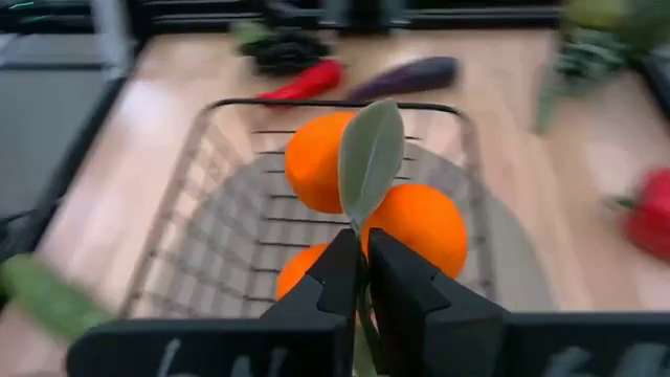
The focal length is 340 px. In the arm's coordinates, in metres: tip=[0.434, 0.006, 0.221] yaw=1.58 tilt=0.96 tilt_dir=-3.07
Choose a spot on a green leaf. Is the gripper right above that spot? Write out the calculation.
Green leaf: at (371, 155)
Where the gripper would land: (370, 354)
Offset right in the image ≈ 0.001 m
Offset up in the image ≈ 0.022 m
Image right, in the arm's axes = (cos(yaw), sin(yaw)) = (cos(1.58), sin(1.58)) = (-0.009, 1.000)
Image up, in the arm's axes = (-sin(yaw), cos(yaw)) = (-1.000, -0.009)
Move = offset right * image right + offset up * image up = 0.001 * (-0.009, 1.000) + 0.022 * (-1.000, -0.009) = (-0.022, 0.001) m
Goal = tip + move = (0.434, 0.006) + (-0.022, 0.001) = (0.412, 0.007) m
Distance to move = sqrt((-0.022)^2 + 0.001^2) = 0.022 m
Lined up (within 0.02 m)? 0.022 >= 0.02, so no
